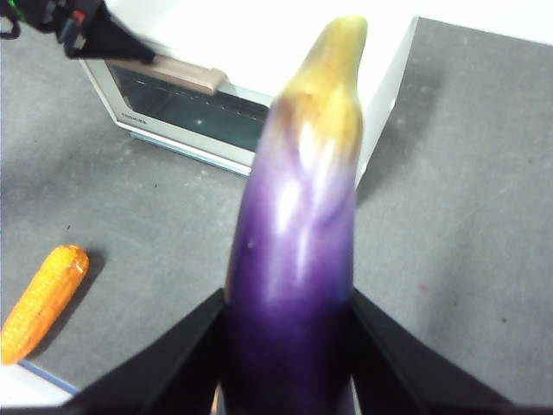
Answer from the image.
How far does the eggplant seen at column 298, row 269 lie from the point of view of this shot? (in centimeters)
About 8.9 cm.
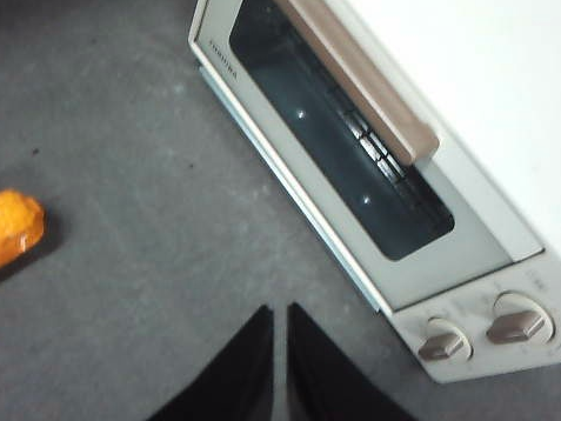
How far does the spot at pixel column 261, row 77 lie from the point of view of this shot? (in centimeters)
About 42.6 cm.
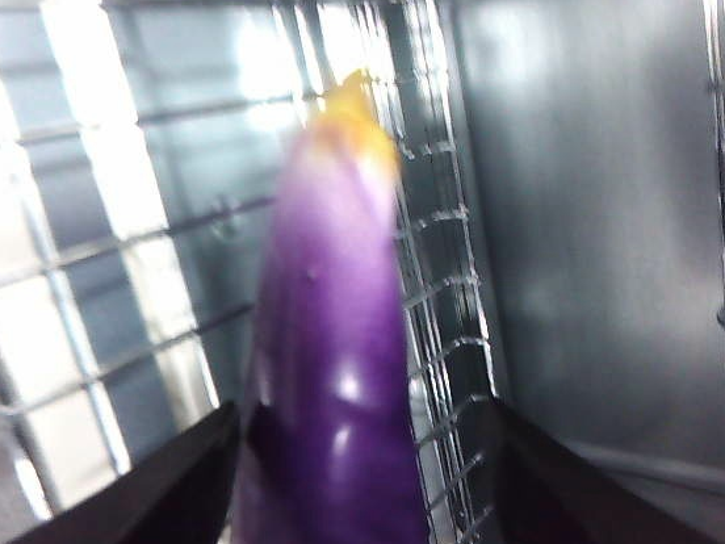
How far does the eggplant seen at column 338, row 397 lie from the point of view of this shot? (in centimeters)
About 11.1 cm.
